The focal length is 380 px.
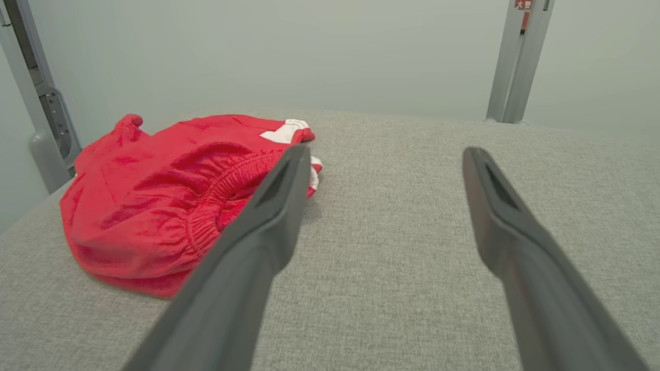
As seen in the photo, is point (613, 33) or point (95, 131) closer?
point (613, 33)

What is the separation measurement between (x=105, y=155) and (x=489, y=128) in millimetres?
415

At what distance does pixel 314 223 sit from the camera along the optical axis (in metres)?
0.304

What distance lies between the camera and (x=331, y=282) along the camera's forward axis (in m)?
0.261

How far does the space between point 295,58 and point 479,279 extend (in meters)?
0.616

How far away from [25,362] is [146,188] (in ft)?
0.371

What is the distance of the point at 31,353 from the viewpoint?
23.7 cm

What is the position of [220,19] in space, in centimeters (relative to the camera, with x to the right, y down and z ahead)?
(-21.5, -32.8, 73.2)

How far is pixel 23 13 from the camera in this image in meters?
0.795

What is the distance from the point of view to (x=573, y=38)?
63.3cm

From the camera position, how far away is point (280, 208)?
0.083 meters

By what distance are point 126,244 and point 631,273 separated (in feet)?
1.095

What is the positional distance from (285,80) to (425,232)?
58.1 centimetres

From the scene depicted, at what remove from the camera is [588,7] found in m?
0.597

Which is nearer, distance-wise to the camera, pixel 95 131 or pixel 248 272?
pixel 248 272

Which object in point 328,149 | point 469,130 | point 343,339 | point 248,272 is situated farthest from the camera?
point 469,130

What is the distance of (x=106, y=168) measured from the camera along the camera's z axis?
1.145 ft

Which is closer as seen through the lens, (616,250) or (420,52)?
(616,250)

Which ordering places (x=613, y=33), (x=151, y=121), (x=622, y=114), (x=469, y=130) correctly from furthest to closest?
1. (x=151, y=121)
2. (x=622, y=114)
3. (x=613, y=33)
4. (x=469, y=130)

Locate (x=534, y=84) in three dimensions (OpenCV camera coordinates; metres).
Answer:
(0.409, -0.199, 0.698)

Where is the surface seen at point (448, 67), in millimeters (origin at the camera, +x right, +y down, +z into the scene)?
(236, -232, 708)

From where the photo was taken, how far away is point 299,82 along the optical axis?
781mm

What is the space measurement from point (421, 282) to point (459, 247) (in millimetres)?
45
